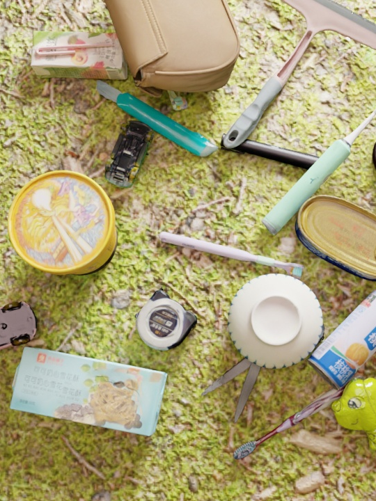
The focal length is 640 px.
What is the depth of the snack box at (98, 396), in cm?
76.6
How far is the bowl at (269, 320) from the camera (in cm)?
76.0
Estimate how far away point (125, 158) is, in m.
0.808
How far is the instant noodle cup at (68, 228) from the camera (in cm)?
76.8
